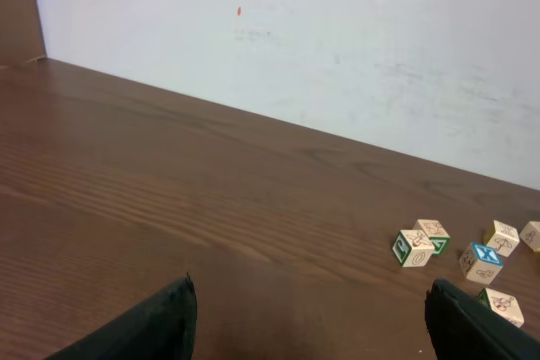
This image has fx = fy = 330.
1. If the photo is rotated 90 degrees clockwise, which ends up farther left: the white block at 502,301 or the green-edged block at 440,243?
the white block
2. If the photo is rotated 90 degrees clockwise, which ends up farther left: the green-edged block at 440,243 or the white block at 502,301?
the white block
